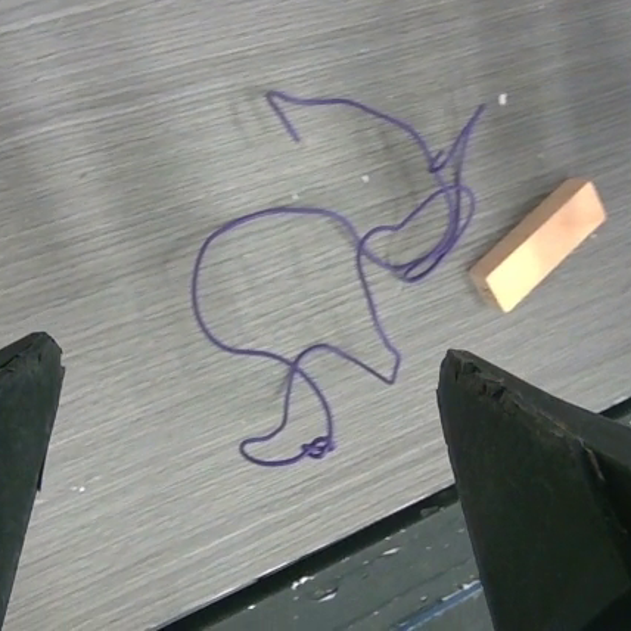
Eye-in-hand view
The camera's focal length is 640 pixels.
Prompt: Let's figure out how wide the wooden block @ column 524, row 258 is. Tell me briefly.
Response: 28 mm wide.

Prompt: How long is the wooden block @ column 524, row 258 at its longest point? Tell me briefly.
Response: My estimate is 78 mm.

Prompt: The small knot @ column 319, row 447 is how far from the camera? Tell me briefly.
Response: I'd say 303 mm.

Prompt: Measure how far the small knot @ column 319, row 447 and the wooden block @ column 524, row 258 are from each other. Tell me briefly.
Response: About 134 mm.

